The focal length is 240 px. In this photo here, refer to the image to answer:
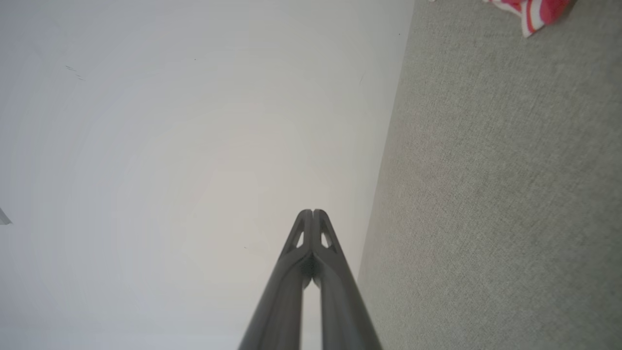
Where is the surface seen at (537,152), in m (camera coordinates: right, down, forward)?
(0.124, -0.012, 0.125)

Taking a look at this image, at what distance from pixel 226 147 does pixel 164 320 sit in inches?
27.59

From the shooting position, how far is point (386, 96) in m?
0.538

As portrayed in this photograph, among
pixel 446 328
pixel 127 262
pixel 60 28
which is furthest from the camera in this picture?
pixel 127 262

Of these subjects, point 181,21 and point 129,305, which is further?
point 129,305

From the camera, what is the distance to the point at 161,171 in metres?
0.579

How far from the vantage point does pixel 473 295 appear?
6.70 inches

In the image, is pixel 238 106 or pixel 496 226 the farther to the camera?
pixel 238 106

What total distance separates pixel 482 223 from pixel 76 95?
0.721 metres

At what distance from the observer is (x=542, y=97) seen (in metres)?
0.122

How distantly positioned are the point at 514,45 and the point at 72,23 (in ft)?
2.228

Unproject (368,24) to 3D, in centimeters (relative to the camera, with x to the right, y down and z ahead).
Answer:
(11.7, -29.9, 47.0)

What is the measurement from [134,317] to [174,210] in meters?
0.475

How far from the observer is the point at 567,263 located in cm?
11.0

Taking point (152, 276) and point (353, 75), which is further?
point (152, 276)

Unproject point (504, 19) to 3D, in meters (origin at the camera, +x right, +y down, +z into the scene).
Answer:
(0.123, -0.098, 0.144)

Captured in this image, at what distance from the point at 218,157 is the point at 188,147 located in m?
0.070

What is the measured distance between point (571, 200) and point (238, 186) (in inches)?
23.25

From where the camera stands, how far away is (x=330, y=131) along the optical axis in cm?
57.0

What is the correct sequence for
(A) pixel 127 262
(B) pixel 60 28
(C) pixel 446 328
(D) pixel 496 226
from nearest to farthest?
(D) pixel 496 226 → (C) pixel 446 328 → (B) pixel 60 28 → (A) pixel 127 262

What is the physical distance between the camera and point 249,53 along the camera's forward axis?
1.592 ft

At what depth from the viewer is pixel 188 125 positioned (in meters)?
0.536

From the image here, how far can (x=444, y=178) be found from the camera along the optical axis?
0.677 ft
